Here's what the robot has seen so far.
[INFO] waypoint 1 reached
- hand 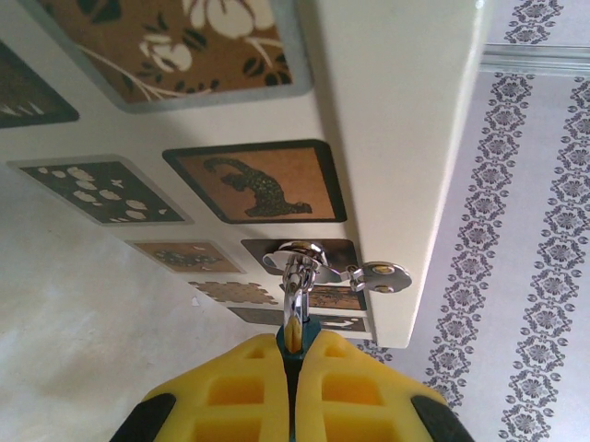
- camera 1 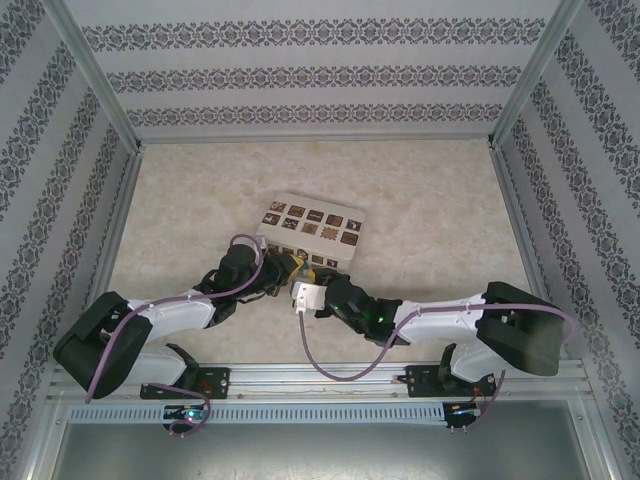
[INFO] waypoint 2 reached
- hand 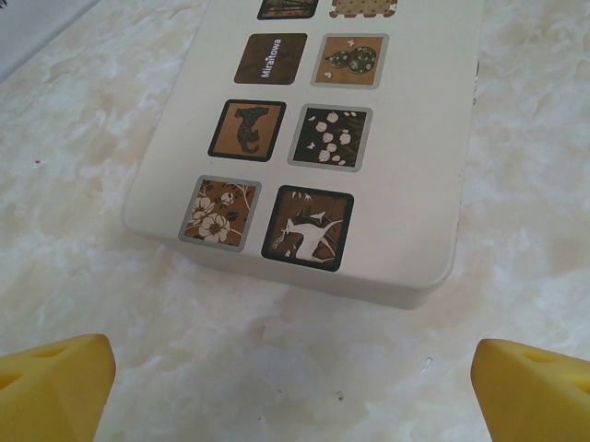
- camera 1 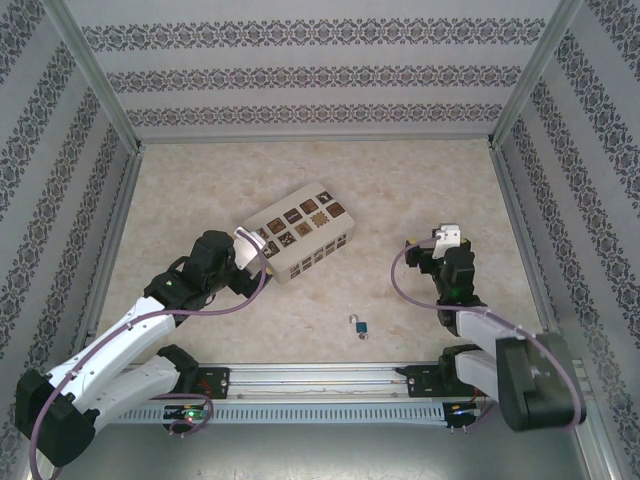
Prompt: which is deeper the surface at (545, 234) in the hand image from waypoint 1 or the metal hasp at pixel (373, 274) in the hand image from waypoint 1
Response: Farther: the surface at (545, 234) in the hand image from waypoint 1

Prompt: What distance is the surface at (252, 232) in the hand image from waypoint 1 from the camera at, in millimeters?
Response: 89 millimeters or so.

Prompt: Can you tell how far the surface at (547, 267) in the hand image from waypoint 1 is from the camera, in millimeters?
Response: I'd say 635 millimeters.

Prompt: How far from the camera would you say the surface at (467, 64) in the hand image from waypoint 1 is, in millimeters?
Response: Close to 39 millimeters.

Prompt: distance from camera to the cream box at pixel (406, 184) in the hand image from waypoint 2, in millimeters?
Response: Somewhere near 172 millimeters.

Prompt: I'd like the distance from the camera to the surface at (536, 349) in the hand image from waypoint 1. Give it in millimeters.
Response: Close to 618 millimeters.

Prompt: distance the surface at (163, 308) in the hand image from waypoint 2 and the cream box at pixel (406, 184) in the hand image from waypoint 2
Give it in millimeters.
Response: Looks like 200 millimeters.

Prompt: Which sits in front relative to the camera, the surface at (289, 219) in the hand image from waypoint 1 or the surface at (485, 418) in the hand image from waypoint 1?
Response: The closer one is the surface at (289, 219) in the hand image from waypoint 1.

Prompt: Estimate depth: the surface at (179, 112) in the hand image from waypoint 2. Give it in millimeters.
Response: 224 millimeters, roughly.

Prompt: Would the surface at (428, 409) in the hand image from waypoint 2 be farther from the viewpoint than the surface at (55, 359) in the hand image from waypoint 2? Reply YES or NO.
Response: YES

